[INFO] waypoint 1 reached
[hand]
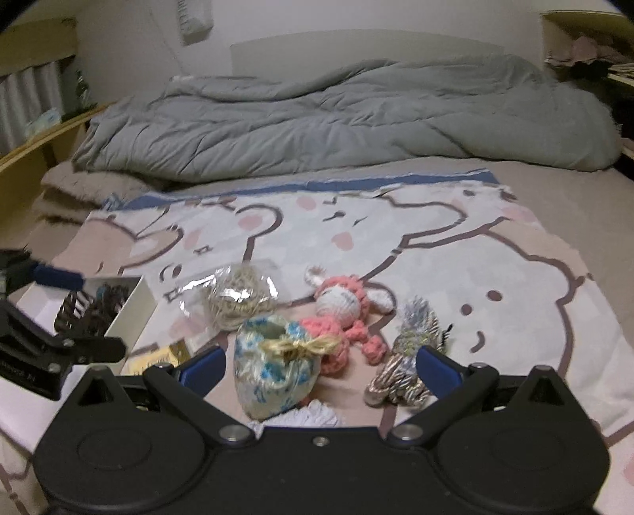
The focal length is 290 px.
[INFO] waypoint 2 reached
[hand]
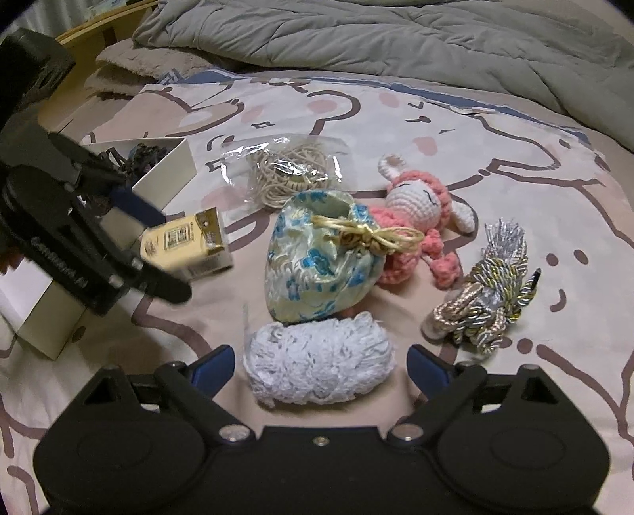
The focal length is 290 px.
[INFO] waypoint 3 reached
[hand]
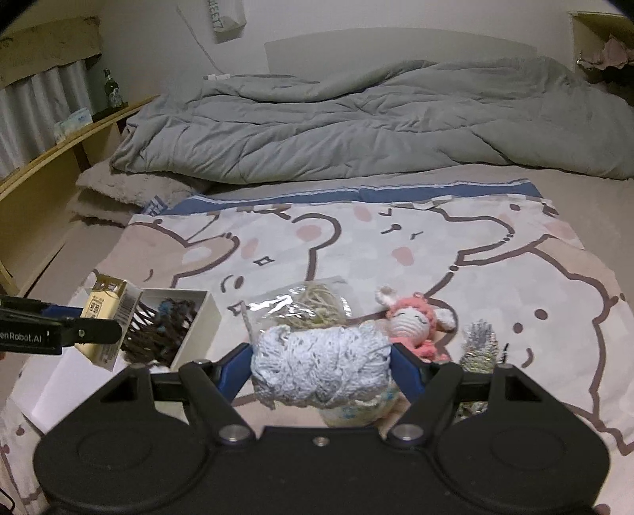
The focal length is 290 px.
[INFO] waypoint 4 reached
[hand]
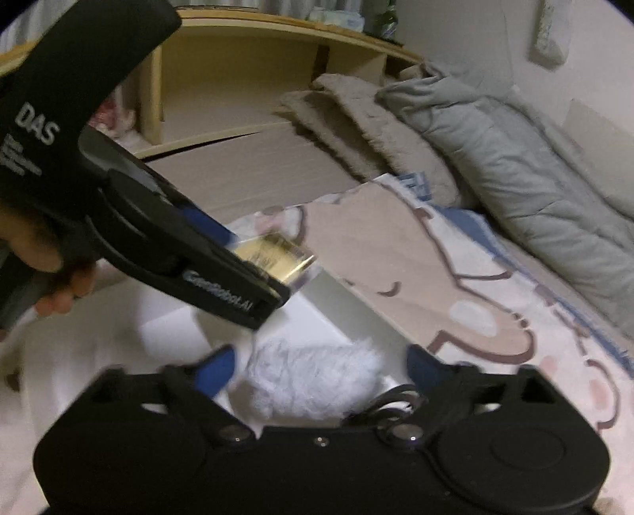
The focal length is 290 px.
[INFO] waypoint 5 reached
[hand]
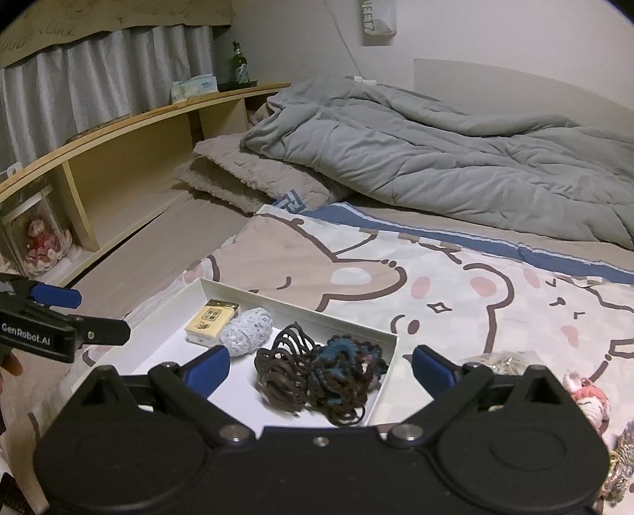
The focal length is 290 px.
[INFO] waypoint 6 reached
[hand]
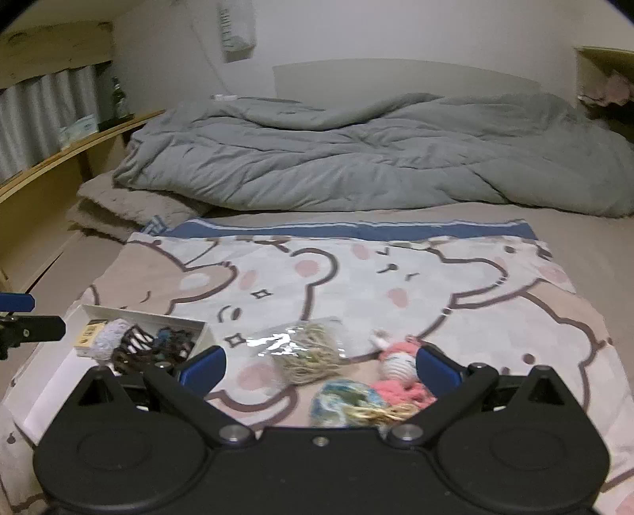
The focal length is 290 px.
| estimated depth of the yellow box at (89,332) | 38.8 cm |
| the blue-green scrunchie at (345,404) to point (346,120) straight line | 92.9 cm |
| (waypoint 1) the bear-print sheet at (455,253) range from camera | 36.2 cm |
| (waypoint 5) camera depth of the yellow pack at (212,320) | 38.5 cm |
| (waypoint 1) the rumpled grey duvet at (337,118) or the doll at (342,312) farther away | The rumpled grey duvet |
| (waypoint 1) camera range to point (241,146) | 67.3 cm |
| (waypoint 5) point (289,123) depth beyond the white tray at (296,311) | 27.9 cm |
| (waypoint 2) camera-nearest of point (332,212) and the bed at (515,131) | Point (332,212) |
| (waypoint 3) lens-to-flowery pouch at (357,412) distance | 22.7 cm |
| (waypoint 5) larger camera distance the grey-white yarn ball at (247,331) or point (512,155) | Point (512,155) |
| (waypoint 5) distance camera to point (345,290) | 45.7 cm |
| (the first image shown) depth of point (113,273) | 43.2 cm |
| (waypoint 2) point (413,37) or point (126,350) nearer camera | Point (126,350) |
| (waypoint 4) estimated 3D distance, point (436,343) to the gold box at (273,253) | 19.2 cm |
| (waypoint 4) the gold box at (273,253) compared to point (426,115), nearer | The gold box at (273,253) |
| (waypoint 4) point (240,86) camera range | 73.1 cm |
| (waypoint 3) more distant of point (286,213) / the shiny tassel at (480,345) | Point (286,213) |
